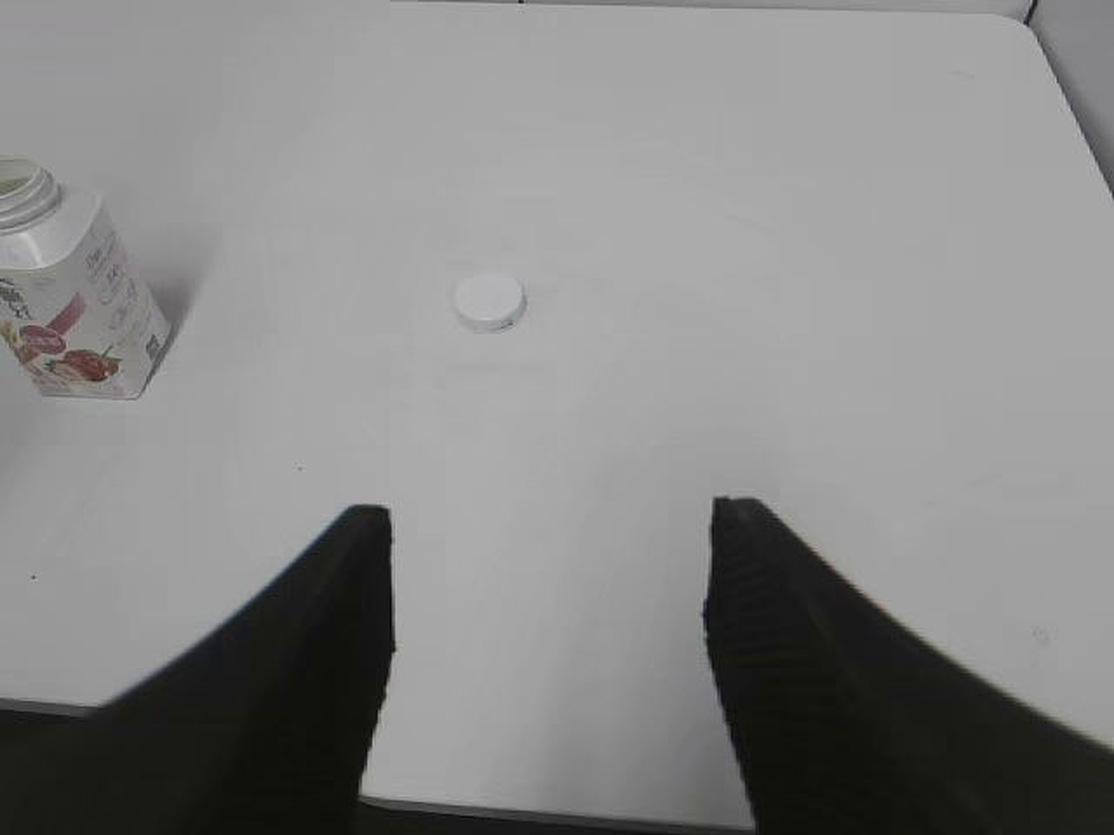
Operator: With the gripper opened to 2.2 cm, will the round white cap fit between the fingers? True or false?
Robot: False
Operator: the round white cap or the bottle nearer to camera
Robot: bottle
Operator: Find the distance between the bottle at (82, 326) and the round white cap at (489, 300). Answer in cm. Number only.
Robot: 20.1
